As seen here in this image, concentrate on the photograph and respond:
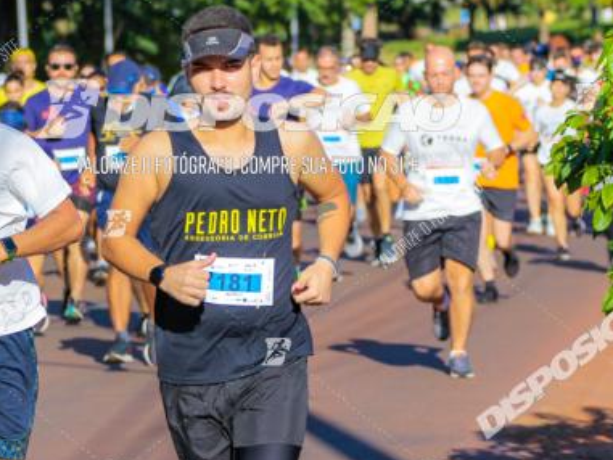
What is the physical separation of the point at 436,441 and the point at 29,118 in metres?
6.00

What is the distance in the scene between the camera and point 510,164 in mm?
15279

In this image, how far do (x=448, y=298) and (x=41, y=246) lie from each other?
25.5 feet

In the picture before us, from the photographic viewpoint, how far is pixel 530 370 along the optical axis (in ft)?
40.5

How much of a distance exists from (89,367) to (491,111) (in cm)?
422

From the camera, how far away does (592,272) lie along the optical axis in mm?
17846

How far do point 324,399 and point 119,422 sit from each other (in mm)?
1431

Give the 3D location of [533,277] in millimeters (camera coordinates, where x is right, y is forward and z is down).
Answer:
(2053, 17475, 428)

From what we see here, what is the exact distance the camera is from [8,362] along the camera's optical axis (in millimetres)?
6583

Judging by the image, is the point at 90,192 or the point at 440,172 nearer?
the point at 440,172

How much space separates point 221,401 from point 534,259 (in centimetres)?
1329

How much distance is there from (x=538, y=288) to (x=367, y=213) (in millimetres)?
4080

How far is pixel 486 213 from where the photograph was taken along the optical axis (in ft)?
51.3

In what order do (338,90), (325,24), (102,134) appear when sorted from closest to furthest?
(102,134), (338,90), (325,24)

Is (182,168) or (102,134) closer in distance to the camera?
(182,168)

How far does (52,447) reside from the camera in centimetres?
1006

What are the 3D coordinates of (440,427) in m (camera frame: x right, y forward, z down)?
(0.72, 10.50, 1.07)

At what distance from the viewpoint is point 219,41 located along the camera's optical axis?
5.86m

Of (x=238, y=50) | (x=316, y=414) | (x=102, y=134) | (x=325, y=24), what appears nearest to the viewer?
(x=238, y=50)

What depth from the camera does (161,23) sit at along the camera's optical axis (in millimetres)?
46007

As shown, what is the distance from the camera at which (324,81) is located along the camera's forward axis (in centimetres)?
1830

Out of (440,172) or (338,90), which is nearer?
(440,172)

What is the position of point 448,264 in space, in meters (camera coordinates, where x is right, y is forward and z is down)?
(0.91, 12.42, 0.22)
